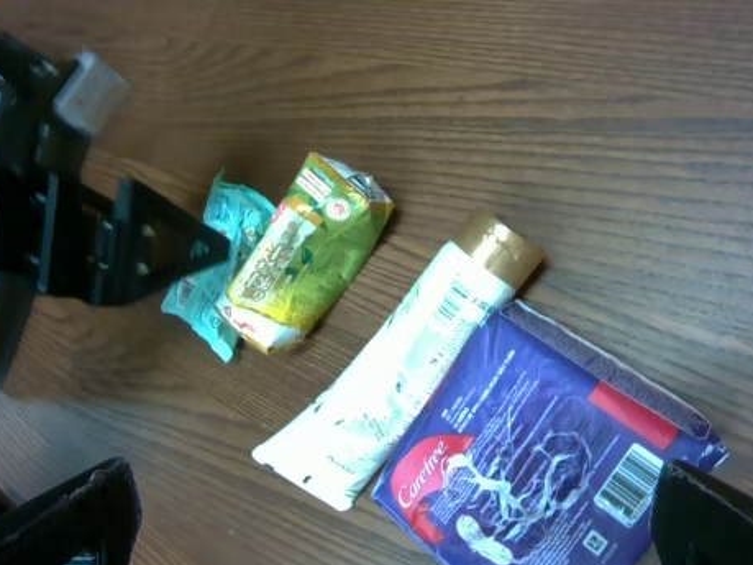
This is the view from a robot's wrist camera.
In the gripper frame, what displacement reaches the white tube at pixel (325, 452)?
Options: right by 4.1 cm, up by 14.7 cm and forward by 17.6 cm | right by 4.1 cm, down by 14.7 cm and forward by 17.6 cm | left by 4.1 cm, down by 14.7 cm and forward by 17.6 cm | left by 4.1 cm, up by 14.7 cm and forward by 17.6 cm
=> left by 4.1 cm, down by 14.7 cm and forward by 17.6 cm
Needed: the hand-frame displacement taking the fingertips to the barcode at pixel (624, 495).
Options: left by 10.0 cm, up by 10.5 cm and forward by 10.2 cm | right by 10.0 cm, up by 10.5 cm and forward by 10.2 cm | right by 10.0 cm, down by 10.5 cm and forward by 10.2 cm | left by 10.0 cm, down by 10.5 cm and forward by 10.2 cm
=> right by 10.0 cm, down by 10.5 cm and forward by 10.2 cm
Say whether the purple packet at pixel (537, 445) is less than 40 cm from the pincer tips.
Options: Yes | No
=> Yes
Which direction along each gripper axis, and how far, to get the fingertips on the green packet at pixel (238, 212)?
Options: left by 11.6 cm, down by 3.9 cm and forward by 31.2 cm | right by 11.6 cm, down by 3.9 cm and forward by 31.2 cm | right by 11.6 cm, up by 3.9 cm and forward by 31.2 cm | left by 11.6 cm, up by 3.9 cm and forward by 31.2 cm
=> left by 11.6 cm, down by 3.9 cm and forward by 31.2 cm
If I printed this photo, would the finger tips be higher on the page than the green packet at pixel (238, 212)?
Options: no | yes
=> no
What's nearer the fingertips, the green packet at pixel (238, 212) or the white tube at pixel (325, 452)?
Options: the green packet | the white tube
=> the white tube
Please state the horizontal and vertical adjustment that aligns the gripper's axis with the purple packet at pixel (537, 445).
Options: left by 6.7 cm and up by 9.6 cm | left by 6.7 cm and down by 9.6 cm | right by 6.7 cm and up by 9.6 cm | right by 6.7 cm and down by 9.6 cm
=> right by 6.7 cm and down by 9.6 cm
